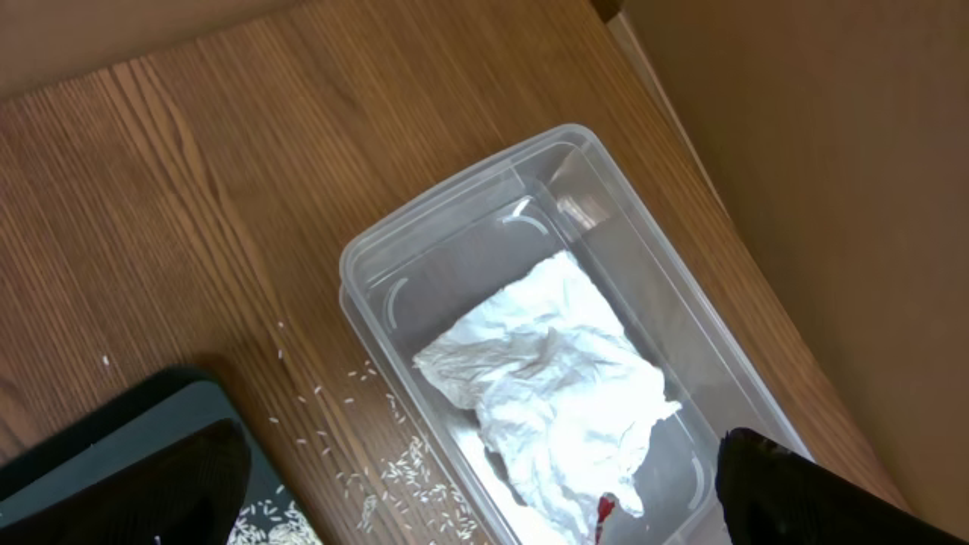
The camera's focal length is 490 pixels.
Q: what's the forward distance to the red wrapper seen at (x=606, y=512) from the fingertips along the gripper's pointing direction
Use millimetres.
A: 161 mm
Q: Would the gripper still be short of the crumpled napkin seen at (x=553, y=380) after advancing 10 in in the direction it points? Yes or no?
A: No
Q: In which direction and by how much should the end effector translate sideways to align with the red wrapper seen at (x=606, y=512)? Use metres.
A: Right: 0.083 m
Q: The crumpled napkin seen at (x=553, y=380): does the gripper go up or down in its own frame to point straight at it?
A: Down
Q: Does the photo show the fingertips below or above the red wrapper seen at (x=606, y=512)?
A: Above
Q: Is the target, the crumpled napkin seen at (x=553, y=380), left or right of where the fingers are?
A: Right
